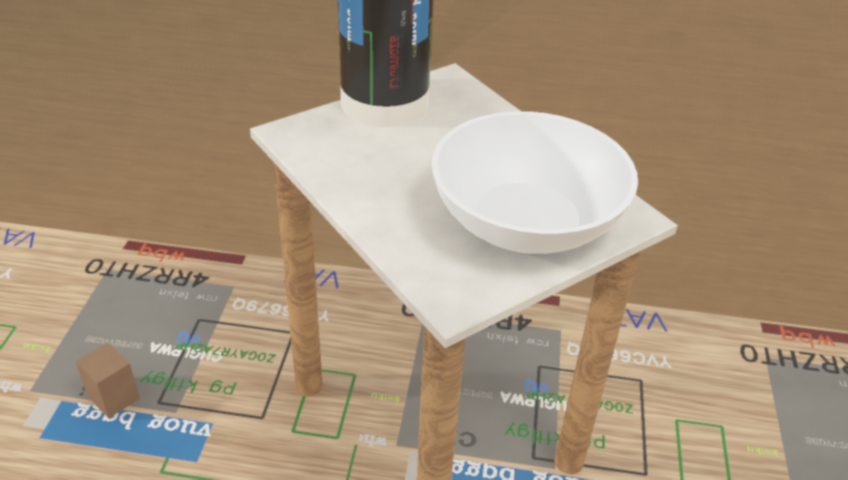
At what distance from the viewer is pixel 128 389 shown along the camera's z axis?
66.4cm

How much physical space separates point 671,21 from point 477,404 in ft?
8.255

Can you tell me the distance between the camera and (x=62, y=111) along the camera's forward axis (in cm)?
236.4

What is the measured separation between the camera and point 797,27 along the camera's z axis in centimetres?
290.5

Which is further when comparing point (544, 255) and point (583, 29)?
point (583, 29)

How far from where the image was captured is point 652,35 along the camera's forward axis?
9.269 feet

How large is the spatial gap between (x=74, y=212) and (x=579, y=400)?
173.8cm

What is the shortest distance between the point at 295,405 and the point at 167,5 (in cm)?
249.2

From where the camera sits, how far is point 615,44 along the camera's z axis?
2769 mm

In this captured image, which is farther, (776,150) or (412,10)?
(776,150)

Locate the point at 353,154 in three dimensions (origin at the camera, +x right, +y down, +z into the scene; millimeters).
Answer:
(-43, -52, 524)

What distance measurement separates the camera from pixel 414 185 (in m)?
0.503

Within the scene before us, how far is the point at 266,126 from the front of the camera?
0.544 metres

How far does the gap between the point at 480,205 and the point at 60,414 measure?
39.4cm

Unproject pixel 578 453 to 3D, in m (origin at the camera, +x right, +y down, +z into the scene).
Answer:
(0.112, 0.155, 0.623)

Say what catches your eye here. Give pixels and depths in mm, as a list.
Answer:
- bowl (533, 180): 502 mm

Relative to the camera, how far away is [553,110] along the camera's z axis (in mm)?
2454
